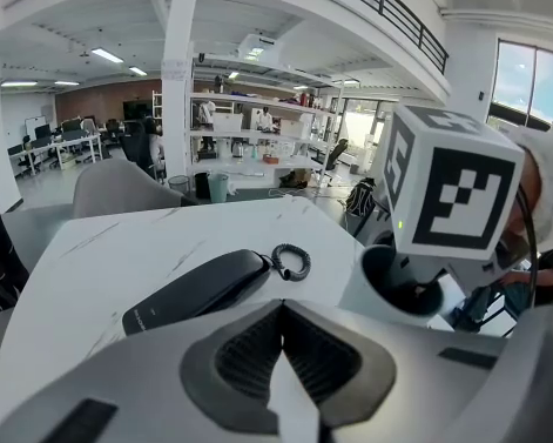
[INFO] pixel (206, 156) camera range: 2.26 m
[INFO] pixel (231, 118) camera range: 1.76 m
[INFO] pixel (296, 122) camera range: 2.05 m
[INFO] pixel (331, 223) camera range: 0.46 m
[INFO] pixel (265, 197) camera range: 2.20 m
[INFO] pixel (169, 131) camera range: 1.53 m
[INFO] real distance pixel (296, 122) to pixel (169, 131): 1.49 m
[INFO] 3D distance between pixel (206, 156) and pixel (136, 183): 1.84 m
